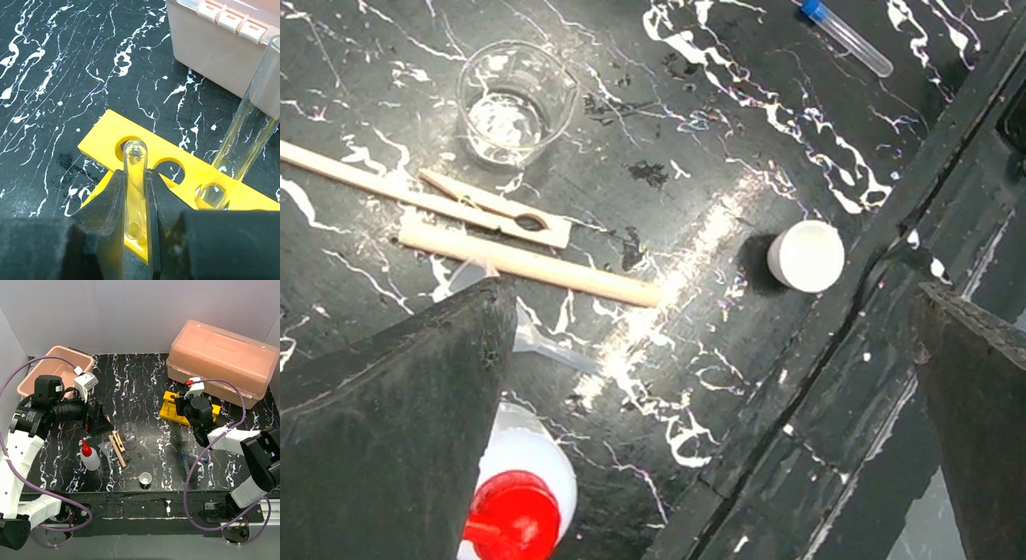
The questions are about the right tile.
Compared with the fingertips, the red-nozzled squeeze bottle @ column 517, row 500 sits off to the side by 0.073 meters left.
